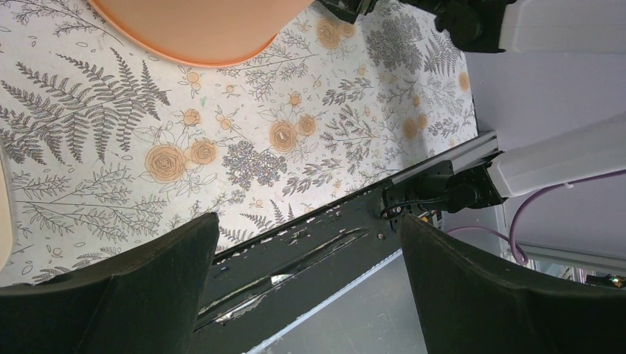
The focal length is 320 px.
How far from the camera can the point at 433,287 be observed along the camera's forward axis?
109mm

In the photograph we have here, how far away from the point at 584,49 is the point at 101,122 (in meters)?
0.482

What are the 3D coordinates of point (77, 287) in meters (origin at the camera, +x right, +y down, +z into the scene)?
(-0.048, 0.022, 0.063)

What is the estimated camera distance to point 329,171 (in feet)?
1.504

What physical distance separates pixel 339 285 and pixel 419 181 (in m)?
0.226

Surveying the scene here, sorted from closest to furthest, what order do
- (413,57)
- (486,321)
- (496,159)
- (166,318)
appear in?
(486,321) < (166,318) < (496,159) < (413,57)

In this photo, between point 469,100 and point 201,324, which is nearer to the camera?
point 201,324

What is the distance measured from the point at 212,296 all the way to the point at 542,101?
0.730 m

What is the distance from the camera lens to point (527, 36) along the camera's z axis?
345mm

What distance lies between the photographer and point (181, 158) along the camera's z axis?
0.340 meters

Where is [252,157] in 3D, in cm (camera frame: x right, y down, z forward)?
(-7.5, -2.8, 38.8)

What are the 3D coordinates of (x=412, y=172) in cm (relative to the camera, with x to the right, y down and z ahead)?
(17.4, -1.5, 56.4)

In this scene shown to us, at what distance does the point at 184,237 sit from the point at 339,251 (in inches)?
14.59

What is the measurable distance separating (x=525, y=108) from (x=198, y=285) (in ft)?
2.570

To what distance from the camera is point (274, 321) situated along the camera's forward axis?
401mm

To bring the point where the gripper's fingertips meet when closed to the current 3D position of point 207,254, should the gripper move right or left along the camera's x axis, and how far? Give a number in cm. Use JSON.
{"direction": "left", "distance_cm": 4.4}

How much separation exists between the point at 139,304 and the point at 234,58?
33.1 cm

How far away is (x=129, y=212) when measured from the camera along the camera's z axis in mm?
312

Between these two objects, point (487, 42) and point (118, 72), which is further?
point (487, 42)

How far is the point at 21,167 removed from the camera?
0.265m

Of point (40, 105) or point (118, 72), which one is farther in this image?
point (118, 72)

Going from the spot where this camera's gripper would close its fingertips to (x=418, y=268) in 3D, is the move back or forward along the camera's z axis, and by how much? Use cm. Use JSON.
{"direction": "back", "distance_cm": 2.4}

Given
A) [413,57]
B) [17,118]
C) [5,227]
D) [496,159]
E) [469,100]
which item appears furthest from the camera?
[469,100]

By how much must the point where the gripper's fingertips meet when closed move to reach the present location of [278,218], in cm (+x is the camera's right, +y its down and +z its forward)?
(-4.4, 3.0, 26.0)

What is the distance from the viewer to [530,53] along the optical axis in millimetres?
647

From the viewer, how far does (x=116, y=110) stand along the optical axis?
305mm

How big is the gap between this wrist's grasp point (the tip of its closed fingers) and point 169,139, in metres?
0.246
